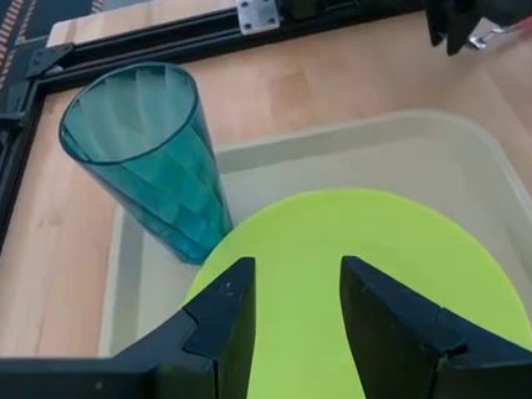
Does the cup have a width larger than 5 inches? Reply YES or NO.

NO

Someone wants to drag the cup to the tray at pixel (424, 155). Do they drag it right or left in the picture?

right

